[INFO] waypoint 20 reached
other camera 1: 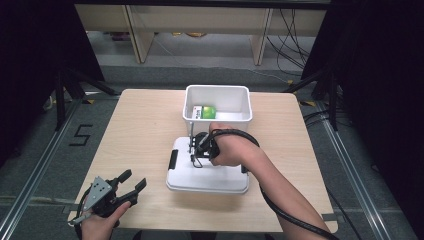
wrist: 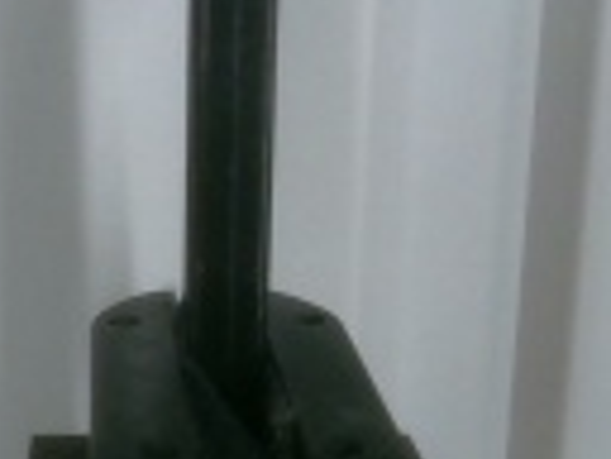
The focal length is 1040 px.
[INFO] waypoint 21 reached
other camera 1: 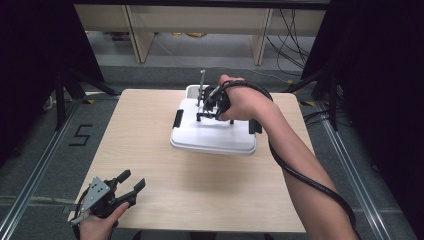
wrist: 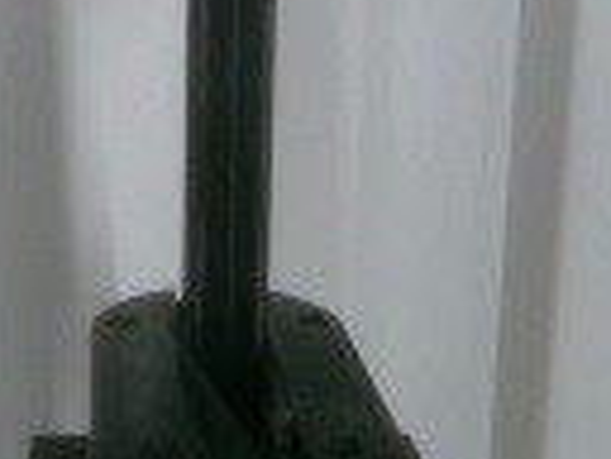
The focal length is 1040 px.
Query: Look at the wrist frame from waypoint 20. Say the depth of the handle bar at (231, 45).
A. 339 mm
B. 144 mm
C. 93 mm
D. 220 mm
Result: C. 93 mm
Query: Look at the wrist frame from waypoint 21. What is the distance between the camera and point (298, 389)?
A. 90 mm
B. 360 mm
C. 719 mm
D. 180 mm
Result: A. 90 mm
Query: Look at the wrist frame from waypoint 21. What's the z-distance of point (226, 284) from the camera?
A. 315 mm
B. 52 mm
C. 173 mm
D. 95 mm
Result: D. 95 mm
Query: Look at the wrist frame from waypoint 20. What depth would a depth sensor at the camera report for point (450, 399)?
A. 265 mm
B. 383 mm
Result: A. 265 mm
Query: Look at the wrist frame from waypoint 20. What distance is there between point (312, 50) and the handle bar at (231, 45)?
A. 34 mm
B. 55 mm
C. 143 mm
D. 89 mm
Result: C. 143 mm
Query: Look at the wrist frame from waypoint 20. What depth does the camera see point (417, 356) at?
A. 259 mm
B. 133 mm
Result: A. 259 mm
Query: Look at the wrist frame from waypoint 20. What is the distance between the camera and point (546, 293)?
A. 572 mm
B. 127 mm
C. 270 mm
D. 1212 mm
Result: C. 270 mm
